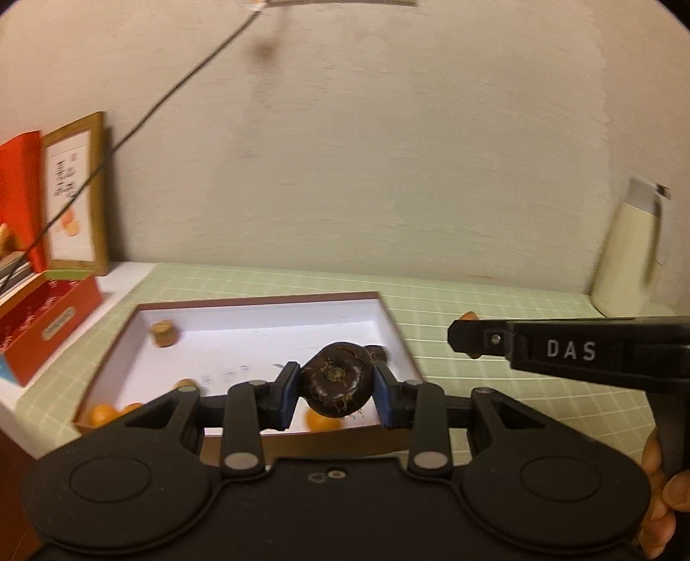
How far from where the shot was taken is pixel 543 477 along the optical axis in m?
0.048

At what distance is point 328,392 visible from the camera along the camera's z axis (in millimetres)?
135

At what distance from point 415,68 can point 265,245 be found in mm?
409

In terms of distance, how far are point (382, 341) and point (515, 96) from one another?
1.500 feet

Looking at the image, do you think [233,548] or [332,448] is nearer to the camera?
[233,548]

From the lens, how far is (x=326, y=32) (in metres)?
0.395

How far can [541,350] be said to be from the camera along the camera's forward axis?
9.9 centimetres

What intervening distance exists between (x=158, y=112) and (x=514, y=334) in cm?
65.2

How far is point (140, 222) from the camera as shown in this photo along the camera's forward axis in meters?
0.578

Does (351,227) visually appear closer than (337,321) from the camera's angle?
No

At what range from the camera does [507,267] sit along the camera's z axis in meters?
0.550

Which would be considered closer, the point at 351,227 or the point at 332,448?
the point at 332,448

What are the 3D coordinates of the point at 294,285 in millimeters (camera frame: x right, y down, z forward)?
(-73, -11, 515)

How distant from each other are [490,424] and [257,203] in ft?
1.777

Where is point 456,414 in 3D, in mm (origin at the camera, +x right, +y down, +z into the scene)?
(36, 38, 91)

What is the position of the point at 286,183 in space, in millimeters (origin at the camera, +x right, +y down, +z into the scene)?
(-91, -184, 524)

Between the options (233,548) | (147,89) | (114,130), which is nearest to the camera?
(233,548)

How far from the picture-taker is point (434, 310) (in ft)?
1.539

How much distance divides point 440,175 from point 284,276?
312mm

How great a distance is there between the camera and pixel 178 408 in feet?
0.261

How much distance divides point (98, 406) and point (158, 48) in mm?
610

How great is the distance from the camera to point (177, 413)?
0.251 feet

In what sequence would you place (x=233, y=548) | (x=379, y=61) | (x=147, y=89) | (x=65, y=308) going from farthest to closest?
1. (x=147, y=89)
2. (x=379, y=61)
3. (x=65, y=308)
4. (x=233, y=548)
